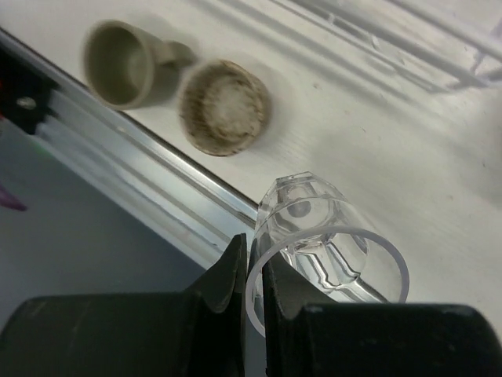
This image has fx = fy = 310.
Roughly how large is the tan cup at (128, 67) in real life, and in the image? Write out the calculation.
Actual size ~ 6.6 cm
Opposite edges: (113, 108), (143, 31)
Size in the image = sqrt((143 - 113)**2 + (108 - 31)**2) = 83 px
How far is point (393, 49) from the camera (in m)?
0.225
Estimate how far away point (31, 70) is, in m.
0.323
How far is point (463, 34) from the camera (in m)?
0.209
